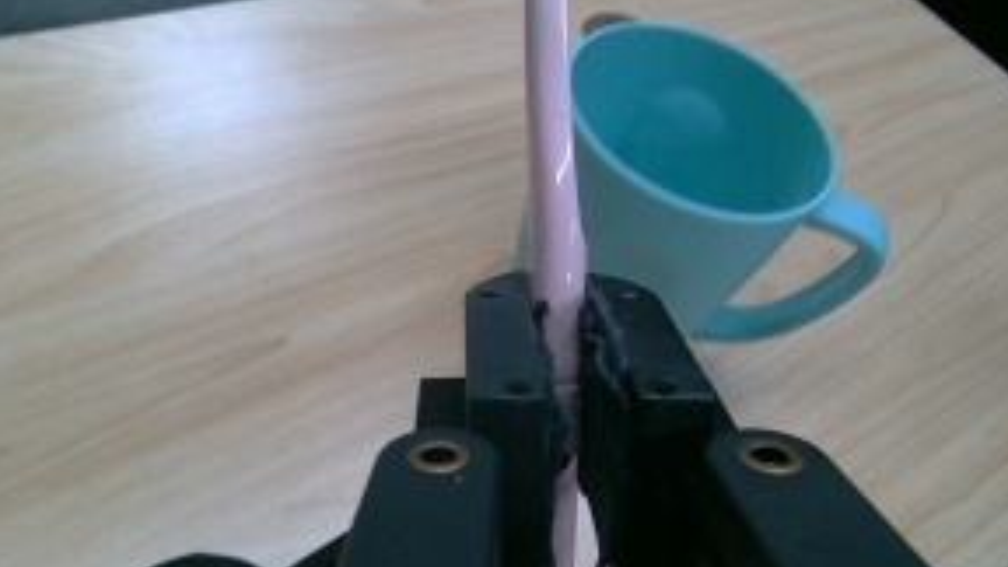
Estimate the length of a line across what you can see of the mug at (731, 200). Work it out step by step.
Real size: about 10.4 cm
Opposite edges: (725, 42), (737, 336)
Apparent size = sqrt((737 - 725)^2 + (336 - 42)^2) = 294 px
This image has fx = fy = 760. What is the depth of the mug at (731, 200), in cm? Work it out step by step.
Depth = focal length * real size / apparent size = 760 * 10.4 / 294 = 26.9 cm
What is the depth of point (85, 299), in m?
0.262
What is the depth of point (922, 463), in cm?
30.5
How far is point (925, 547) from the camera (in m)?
0.282
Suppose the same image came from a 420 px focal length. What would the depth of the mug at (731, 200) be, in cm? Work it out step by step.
Depth = focal length * real size / apparent size = 420 * 10.4 / 294 = 14.9 cm
